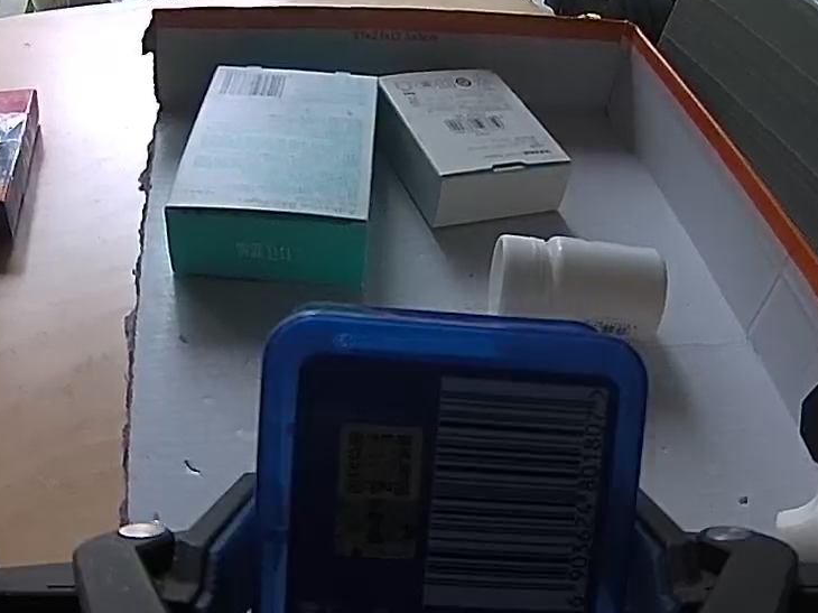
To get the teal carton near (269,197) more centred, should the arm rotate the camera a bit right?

no

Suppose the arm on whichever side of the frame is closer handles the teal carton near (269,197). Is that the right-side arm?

no

